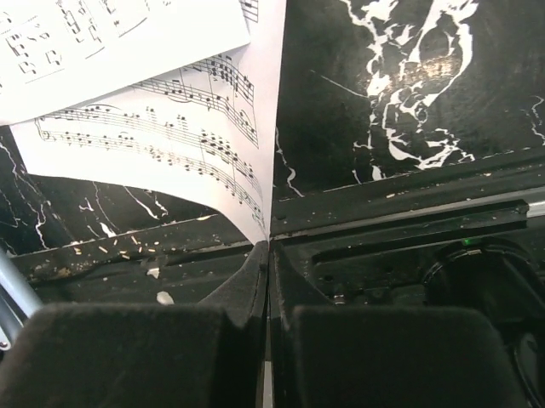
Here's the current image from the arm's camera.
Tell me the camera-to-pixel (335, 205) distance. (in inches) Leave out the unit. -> 8.3
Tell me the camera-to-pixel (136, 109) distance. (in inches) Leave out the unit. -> 7.4
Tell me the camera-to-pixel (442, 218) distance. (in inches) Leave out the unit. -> 8.0
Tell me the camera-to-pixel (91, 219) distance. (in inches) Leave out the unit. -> 9.4
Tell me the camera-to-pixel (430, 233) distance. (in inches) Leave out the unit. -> 8.1
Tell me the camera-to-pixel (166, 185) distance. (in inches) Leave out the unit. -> 8.1
